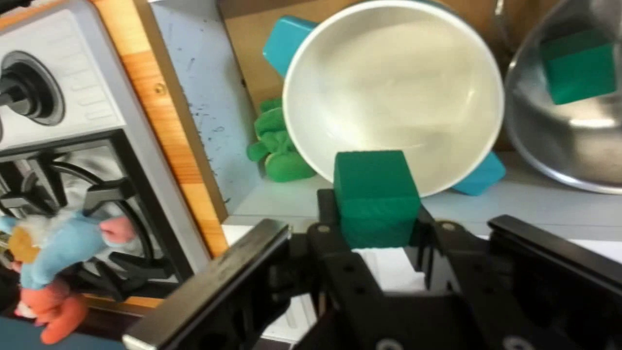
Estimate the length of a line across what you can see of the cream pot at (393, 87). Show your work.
Actual size ≈ 12.2 cm
Edge pixels: (285, 76), (503, 113)
Size in the image = √((503 − 285)² + (113 − 76)²) = 221 px
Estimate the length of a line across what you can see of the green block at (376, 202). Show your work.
Actual size ≈ 4.4 cm
Edge pixels: (375, 151), (378, 248)
Size in the image = √((378 − 375)² + (248 − 151)²) = 97 px
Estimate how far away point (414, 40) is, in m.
0.23
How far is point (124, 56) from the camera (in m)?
0.21
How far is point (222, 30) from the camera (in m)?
0.27
